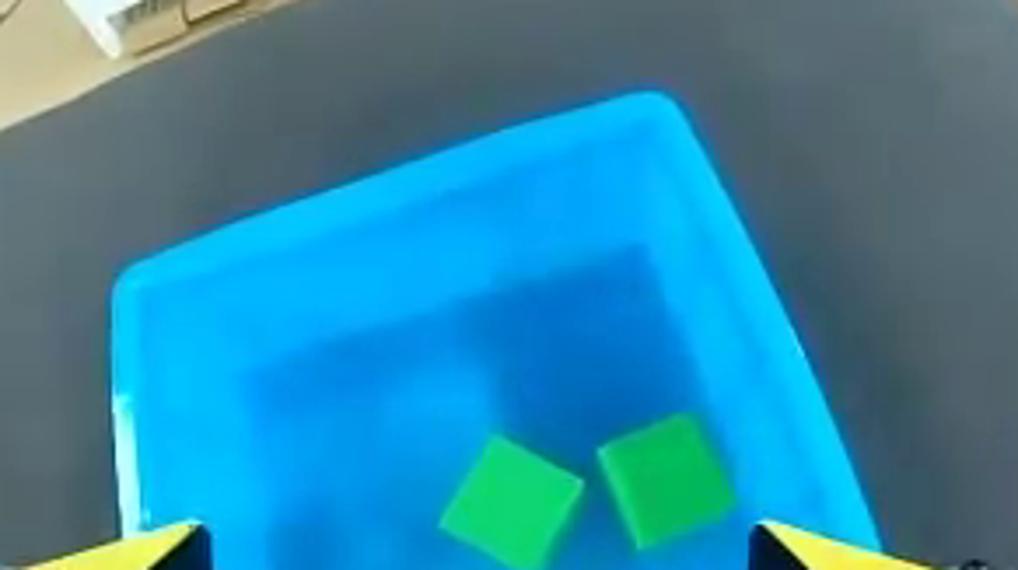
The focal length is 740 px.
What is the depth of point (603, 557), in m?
0.207
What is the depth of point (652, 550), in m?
0.205
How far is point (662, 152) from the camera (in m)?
0.191
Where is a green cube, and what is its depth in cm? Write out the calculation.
Position in the image: (519, 501)
Endpoints: (465, 479), (561, 531)
Size in pixels = sqrt((561 - 465)^2 + (531 - 479)^2) = 109 px
Actual size: about 2.9 cm
Distance = focal length * actual size / size in pixels = 740 * 2.9 / 109 = 19.7 cm
